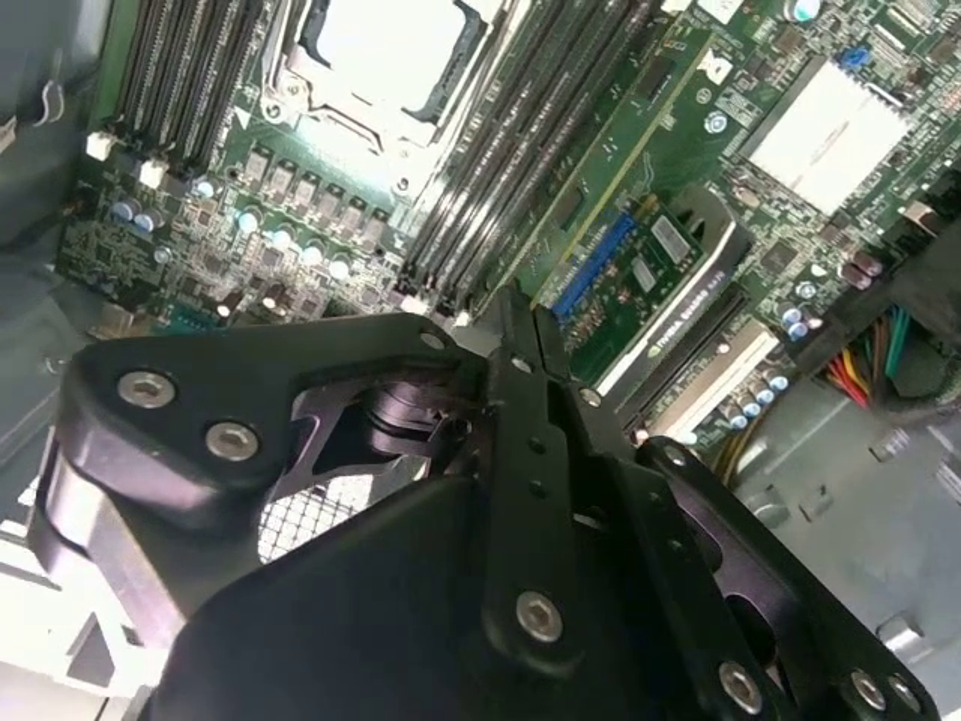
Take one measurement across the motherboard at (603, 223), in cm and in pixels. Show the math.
Physical size ~ 36.0 cm
Edges: (68, 223), (918, 223)
Size in pixels = 918 - 68 = 850 px
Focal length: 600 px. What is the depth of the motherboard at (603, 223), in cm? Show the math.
Depth = focal length * physical size / size in pixels = 600 * 36.0 / 850 = 25.4 cm
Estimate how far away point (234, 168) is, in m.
0.241
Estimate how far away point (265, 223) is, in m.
0.253
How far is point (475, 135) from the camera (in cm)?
23.0
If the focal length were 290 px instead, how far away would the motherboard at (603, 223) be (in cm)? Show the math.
Depth = focal length * physical size / size in pixels = 290 * 36.0 / 850 = 12.3 cm
